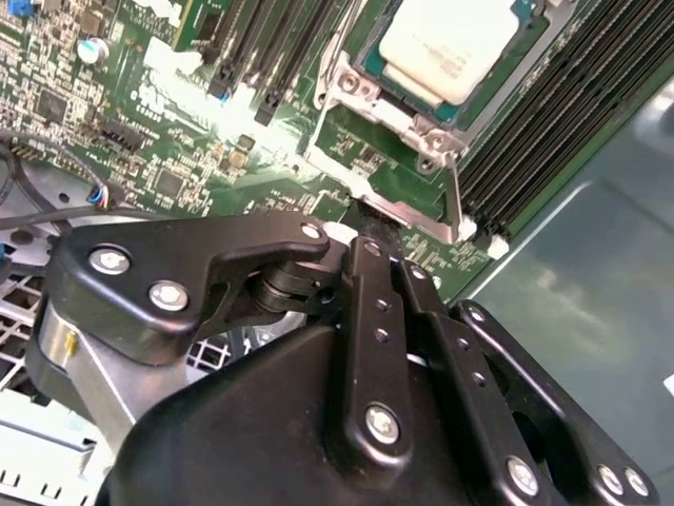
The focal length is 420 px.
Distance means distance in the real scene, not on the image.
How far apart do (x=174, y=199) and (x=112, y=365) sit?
0.155 meters

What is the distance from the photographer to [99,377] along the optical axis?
66 mm

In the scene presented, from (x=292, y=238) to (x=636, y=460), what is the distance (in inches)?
4.75

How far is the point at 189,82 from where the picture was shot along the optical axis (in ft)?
0.586

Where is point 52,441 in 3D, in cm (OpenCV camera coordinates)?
(-12.5, 8.4, 18.2)

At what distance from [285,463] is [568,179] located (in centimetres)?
19.4

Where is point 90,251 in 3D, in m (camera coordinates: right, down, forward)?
(-0.042, 0.000, 0.071)

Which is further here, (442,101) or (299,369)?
(442,101)

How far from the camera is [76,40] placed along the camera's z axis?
17.1 cm

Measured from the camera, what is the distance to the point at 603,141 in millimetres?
188

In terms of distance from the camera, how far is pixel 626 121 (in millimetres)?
185

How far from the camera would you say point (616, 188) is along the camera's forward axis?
0.175m

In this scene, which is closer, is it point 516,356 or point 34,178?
point 516,356

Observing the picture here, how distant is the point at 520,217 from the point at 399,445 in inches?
6.88

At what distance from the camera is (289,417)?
0.212 feet

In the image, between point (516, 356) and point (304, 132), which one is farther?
point (304, 132)

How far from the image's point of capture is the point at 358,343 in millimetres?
77
